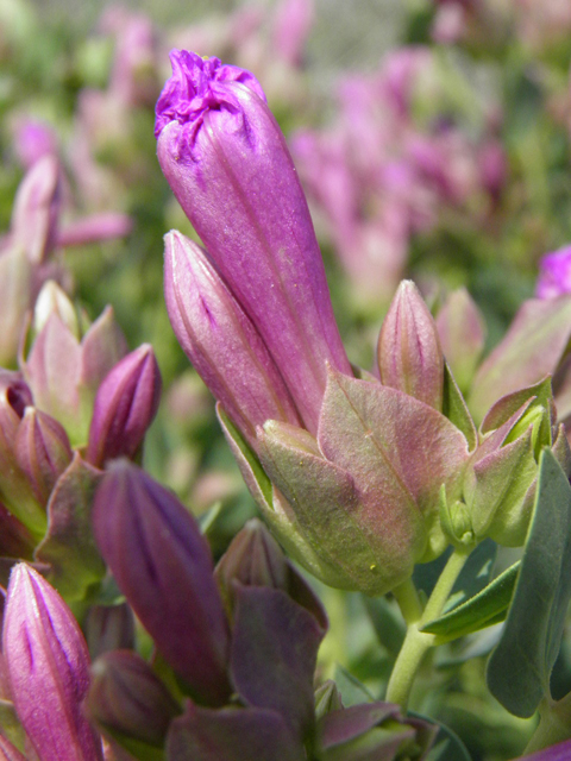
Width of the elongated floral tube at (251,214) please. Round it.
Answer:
1 centimetre or so.
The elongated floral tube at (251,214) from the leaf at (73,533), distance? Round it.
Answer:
The distance is about 4 centimetres.
